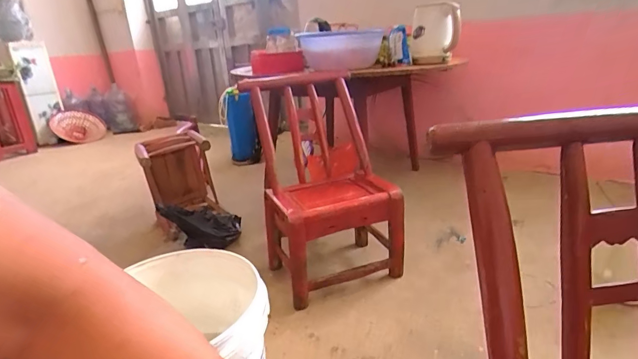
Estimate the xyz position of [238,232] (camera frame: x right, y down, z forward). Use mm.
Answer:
(-319, 208, 1512)

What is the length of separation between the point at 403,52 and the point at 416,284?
0.887 metres

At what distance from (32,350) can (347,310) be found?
98.4 centimetres

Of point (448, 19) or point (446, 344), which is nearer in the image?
point (446, 344)

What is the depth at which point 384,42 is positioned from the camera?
161.6cm

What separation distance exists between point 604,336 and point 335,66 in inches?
47.14

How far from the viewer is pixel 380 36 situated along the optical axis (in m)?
1.391

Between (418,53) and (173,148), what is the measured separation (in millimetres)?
1145

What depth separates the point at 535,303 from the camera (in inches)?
42.16

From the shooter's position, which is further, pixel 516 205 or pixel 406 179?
pixel 406 179

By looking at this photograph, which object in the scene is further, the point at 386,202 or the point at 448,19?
the point at 448,19

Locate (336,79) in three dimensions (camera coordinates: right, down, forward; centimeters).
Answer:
(6.2, -34.8, 134.7)

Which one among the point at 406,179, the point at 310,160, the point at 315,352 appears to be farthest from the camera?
the point at 406,179

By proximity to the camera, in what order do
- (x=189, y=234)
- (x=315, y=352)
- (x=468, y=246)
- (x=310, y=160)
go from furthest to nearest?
1. (x=310, y=160)
2. (x=189, y=234)
3. (x=468, y=246)
4. (x=315, y=352)

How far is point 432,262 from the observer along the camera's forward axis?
131.1 cm

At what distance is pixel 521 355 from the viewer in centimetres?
38.0

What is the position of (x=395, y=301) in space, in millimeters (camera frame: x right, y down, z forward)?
(231, 367, 1153)

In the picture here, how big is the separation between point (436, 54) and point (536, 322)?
1.039 m

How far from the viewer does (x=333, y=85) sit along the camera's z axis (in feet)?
4.586

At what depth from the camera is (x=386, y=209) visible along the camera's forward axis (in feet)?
3.770

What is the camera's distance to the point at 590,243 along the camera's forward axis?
1.460 ft

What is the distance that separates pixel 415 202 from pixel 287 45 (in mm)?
1128

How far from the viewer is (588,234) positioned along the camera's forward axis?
44.2 cm
